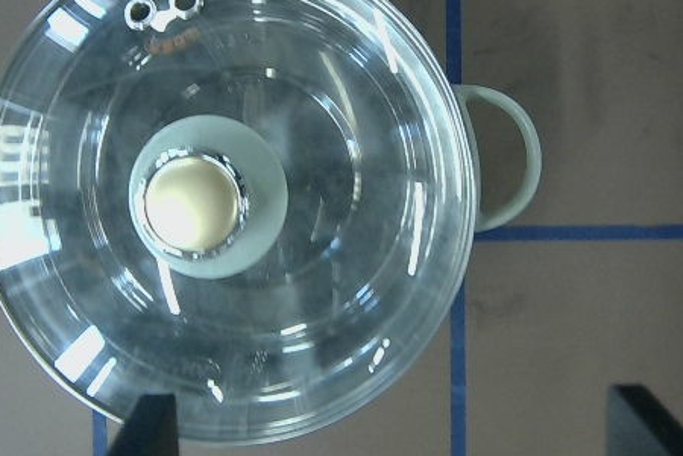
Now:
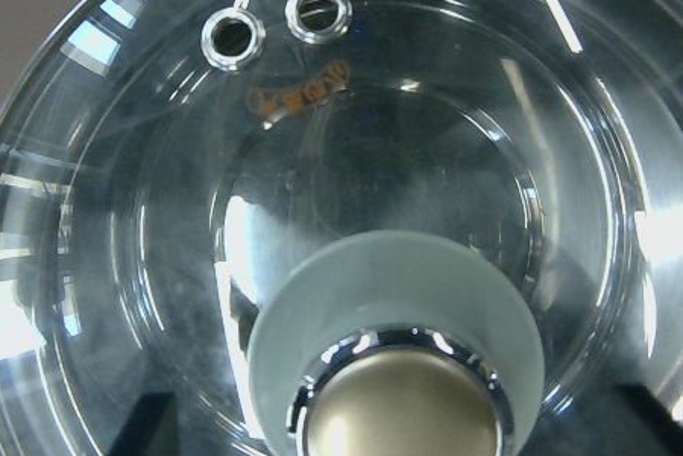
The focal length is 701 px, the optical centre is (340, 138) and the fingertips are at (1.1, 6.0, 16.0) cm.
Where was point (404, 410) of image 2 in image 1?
[197, 185]
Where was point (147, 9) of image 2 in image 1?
[103, 0]
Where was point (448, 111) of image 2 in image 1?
[292, 87]
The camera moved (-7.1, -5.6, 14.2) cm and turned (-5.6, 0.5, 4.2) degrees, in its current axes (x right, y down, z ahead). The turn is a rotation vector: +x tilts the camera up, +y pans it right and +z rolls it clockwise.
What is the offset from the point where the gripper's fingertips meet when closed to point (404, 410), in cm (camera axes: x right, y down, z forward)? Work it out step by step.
Match in image 1: (197, 185)
Lens distortion: small
Corrected for the turn = (197, 185) rotated by (5.6, -0.5, -4.2) degrees = (192, 127)
Disparity in y = 127 - 410 = -283 px
Pixels from centre = 127 - 138 = -11 px
Depth = (focal length · move down - pixels from centre · move ahead) / disparity = (701 · (-5.6) - (-11) · 14.2) / (-283) = (-3925.6 - (-156.2)) / (-283) = -3769.4 / (-283) = 13.3 cm
Right of the camera = (x - centre x) · depth / focal length = (404 - 340) · 13.3 / 701 = 1.2 cm
Down from the camera = (y - centre y) · depth / focal length = (410 - 138) · 13.3 / 701 = 5.2 cm
Offset = (right, down, depth) - fingertips = (1.2, 5.2, 13.3) - (1.1, 6.0, 16.0) = (0.1, -0.8, -2.7) cm
Between the fingers? maybe
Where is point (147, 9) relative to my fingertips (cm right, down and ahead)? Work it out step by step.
Match in image 1: (103, 0)
Lens distortion: small
Corrected for the turn = (103, 0) rotated by (5.6, -0.5, -4.2) degrees = (78, -55)
Disparity in x = 78 - 147 = -69 px
Pixels from centre = 78 - 340 = -262 px
Depth = (focal length · move right - pixels from centre · move ahead) / disparity = (701 · (-7.1) - (-262) · 14.2) / (-69) = (-4977.1 - (-3720.4)) / (-69) = -1256.7 / (-69) = 18.2 cm
Right of the camera = (x - centre x) · depth / focal length = (147 - 340) · 18.2 / 701 = -5.0 cm
Down from the camera = (y - centre y) · depth / focal length = (9 - 138) · 18.2 / 701 = -3.3 cm
Offset = (right, down, depth) - fingertips = (-5.0, -3.3, 18.2) - (1.1, 6.0, 16.0) = (-6.1, -9.3, 2.2) cm
Between the fingers? no
